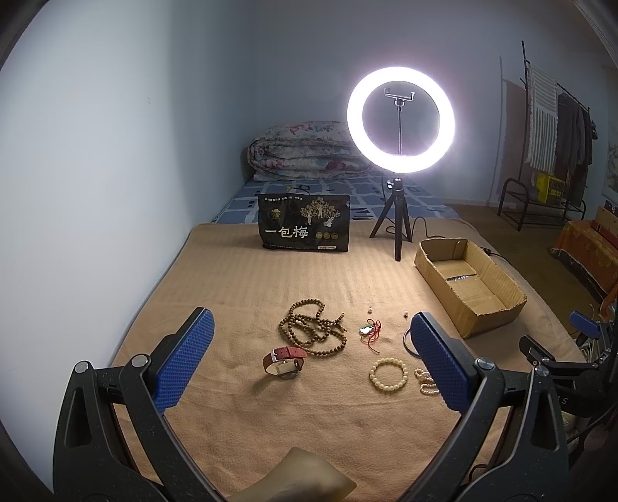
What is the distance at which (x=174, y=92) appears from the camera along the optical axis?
0.510 metres

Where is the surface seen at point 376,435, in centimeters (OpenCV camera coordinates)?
(8.6, 24.7, 22.4)

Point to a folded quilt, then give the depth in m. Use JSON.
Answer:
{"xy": [305, 151], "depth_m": 1.241}

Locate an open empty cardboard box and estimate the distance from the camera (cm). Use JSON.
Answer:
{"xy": [469, 286], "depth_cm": 45.7}

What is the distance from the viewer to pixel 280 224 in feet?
2.007

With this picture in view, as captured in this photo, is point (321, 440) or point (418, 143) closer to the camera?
point (321, 440)

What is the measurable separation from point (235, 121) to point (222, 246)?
31.28 inches

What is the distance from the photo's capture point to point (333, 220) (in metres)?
0.594

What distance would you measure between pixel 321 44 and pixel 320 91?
1.296 ft

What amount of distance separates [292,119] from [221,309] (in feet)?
5.081

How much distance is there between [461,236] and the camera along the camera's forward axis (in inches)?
26.95

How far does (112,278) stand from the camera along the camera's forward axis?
1.124 feet

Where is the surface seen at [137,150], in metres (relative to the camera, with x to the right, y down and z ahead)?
(-0.393, -0.212, 0.406)

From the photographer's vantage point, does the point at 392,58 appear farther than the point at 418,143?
Yes

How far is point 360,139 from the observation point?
51.0cm

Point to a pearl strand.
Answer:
(427, 382)

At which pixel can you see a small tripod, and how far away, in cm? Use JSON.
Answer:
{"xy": [400, 220], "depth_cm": 57.5}

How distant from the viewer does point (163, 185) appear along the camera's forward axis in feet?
1.764

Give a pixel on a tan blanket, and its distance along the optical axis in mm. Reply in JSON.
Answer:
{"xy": [270, 425], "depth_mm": 244}

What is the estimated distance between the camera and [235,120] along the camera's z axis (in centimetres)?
108.6

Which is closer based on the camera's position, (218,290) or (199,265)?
(218,290)

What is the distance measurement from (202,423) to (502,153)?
8.768ft

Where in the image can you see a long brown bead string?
(313, 328)
